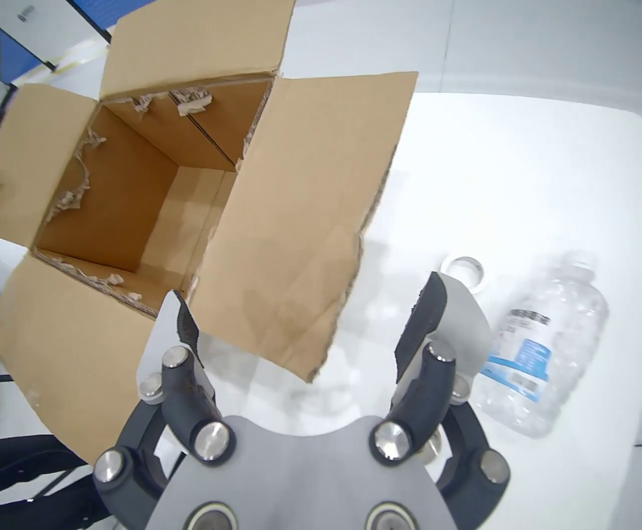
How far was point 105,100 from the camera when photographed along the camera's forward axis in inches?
12.13

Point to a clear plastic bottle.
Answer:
[544, 347]

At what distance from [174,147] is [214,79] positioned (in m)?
0.201

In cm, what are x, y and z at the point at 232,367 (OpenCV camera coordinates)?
(-11.6, 13.6, 34.6)

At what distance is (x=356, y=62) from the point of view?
3.810 ft

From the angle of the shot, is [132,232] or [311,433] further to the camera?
[132,232]

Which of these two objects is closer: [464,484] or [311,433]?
[464,484]

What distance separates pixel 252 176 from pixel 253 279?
83mm

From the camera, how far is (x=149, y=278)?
42.0cm

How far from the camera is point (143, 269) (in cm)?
42.9

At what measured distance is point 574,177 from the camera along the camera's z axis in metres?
0.260

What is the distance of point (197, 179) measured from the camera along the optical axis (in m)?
0.437

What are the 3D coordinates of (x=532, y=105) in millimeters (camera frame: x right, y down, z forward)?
(287, -219, 289)

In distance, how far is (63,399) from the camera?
201mm

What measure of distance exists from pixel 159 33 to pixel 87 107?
148mm

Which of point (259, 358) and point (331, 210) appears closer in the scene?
point (331, 210)

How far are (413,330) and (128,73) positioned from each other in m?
0.435

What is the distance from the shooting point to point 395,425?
62mm
